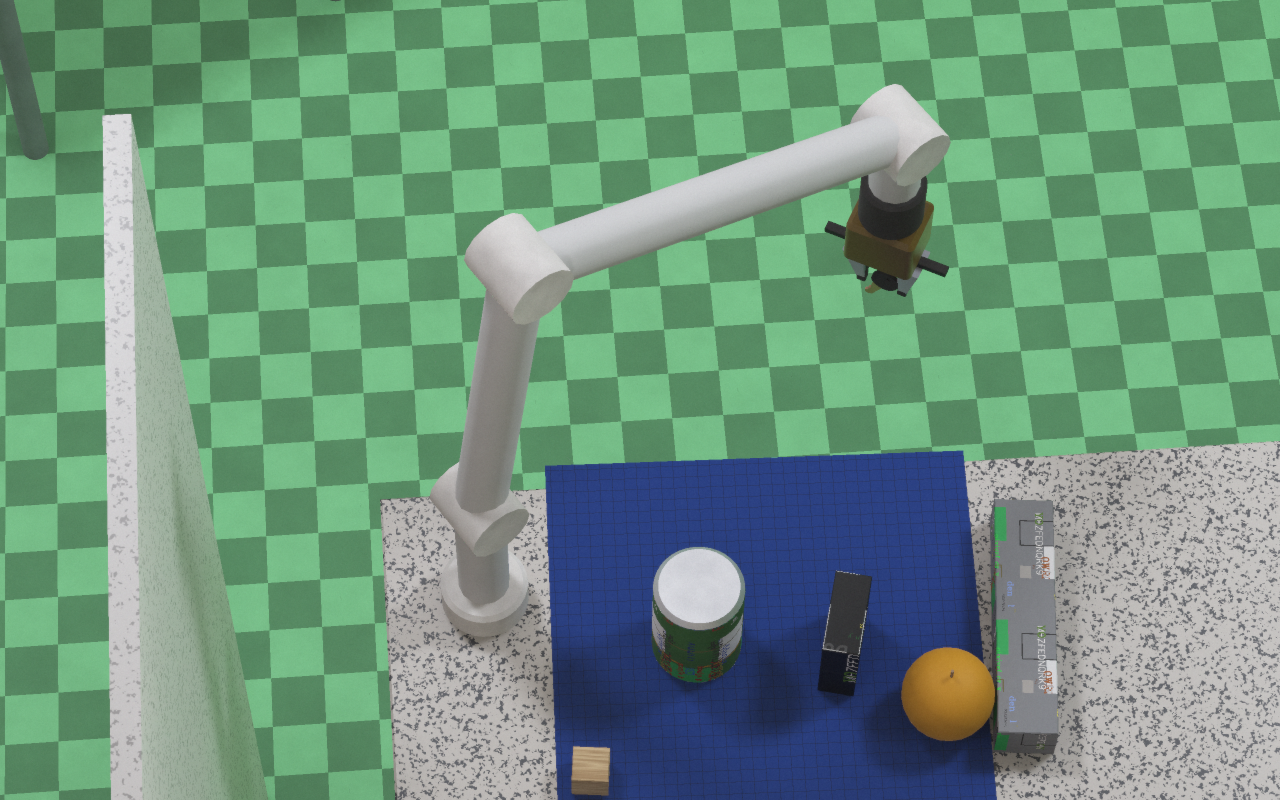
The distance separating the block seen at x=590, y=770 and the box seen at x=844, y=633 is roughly 0.23 m.
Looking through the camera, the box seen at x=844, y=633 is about 3.07 m away.
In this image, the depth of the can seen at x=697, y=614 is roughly 3.05 m.
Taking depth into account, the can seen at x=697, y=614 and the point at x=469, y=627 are 0.21 m apart.
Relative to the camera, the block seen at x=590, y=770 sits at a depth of 3.07 m.
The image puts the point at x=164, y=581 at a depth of 2.72 m.
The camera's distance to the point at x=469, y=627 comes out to 3.14 m.
